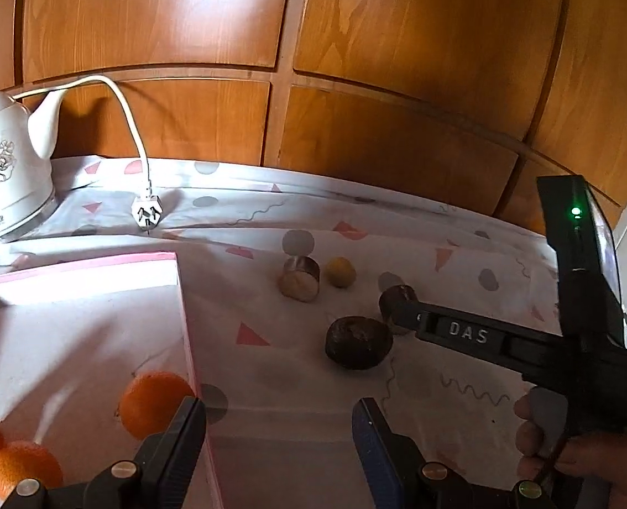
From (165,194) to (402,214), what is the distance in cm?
31.4

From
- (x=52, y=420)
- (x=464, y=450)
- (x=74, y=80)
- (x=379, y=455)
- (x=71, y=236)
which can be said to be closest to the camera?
(x=379, y=455)

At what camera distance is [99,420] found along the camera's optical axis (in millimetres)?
147

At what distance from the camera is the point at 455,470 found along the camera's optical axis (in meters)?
0.18

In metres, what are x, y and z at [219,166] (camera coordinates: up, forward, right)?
(0.113, 0.405, -0.115)

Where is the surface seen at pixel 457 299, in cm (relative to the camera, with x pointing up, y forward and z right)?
(-4.3, 33.5, 15.3)

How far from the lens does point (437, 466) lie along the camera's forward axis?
7.1cm

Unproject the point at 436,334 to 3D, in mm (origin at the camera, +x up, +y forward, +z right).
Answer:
(-37, 156, 61)

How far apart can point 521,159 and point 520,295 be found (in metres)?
0.25

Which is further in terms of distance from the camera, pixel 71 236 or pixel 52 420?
pixel 71 236

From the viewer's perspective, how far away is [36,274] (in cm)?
19.9

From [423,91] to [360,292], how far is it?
298 mm

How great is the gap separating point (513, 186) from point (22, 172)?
0.68 metres

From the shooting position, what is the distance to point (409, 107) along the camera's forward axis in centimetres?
42.2

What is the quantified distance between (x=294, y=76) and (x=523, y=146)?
36.9 cm

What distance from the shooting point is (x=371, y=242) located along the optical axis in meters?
0.34

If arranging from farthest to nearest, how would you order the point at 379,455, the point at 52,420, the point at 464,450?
the point at 464,450
the point at 52,420
the point at 379,455

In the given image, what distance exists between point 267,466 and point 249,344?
0.09 metres

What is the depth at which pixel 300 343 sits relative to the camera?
0.24m

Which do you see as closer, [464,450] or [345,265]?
[464,450]

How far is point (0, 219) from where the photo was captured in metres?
0.25

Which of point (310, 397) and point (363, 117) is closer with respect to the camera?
point (310, 397)

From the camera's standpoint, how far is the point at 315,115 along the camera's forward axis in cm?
42.1
